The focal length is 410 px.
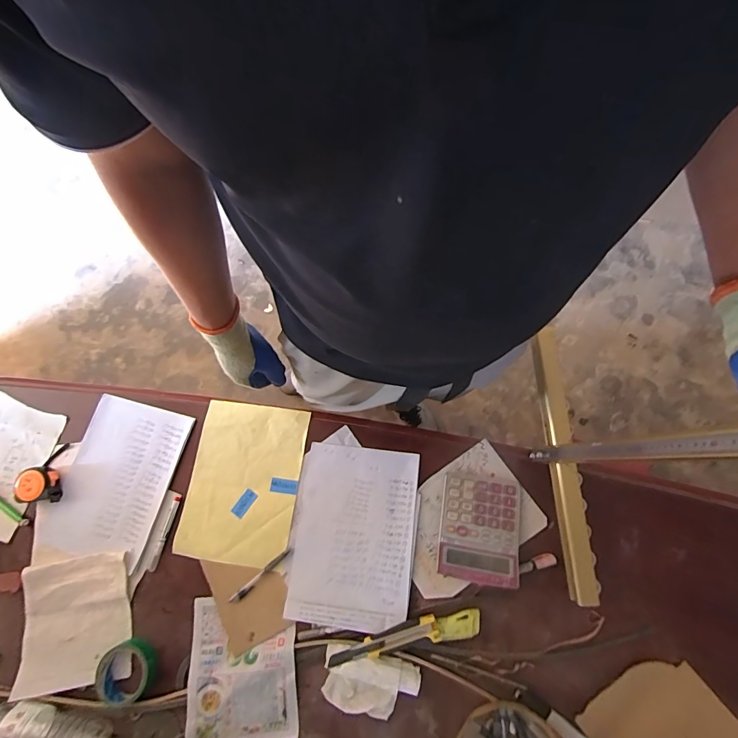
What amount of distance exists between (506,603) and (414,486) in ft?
0.807

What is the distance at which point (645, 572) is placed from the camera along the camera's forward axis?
0.698 meters

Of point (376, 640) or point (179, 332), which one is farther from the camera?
point (179, 332)

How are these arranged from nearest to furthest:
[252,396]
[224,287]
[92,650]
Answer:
[224,287] → [92,650] → [252,396]

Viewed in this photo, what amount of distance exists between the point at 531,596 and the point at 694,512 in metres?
0.338

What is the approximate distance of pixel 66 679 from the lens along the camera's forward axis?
67.4 centimetres

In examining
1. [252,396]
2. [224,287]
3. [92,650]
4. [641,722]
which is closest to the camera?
[224,287]

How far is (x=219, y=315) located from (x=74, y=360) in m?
1.355

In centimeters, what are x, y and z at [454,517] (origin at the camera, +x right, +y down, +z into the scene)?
(15.2, 26.2, 71.7)

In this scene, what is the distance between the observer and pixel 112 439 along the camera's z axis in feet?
2.649

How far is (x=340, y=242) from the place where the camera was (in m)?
0.237

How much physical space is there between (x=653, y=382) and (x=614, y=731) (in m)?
1.041

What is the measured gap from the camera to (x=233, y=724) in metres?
0.658

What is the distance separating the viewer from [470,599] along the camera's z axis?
693 mm

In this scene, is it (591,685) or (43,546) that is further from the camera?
(43,546)

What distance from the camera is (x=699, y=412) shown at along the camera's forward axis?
4.255 feet

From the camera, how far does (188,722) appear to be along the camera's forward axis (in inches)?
25.64

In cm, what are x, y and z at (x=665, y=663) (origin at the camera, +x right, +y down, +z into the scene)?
(47.9, 47.7, 65.6)

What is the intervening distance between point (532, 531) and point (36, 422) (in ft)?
3.269

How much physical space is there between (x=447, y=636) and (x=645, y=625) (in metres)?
0.328

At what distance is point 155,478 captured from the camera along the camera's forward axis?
78.5 centimetres

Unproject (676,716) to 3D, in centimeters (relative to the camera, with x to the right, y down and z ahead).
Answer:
(48.0, 54.2, 63.3)

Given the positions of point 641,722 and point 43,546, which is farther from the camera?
point 43,546
